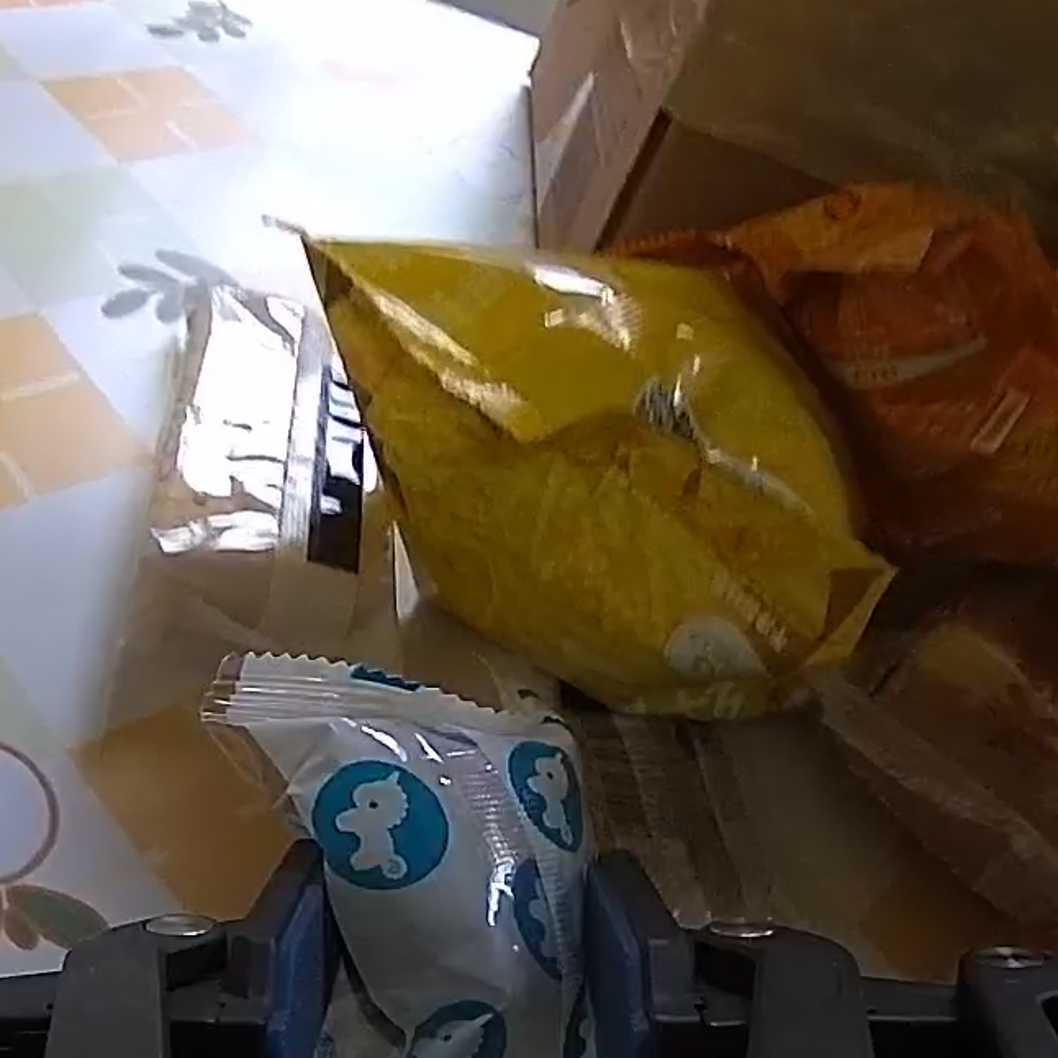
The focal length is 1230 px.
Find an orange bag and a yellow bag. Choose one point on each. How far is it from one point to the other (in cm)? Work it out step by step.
Orange bag: pixel (1011, 426), depth: about 19.4 cm
Yellow bag: pixel (610, 462), depth: about 17.6 cm
Gap in the image plane: about 7.3 cm
Depth gap = 19.4 - 17.6 = 1.8 cm
Total distance = sqrt(gap in the image plane^2 + depth gap^2) = sqrt(7.3^2 + 1.8^2) = 7.5 cm
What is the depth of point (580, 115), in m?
0.308
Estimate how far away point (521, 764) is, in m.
0.140
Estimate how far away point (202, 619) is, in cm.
19.5
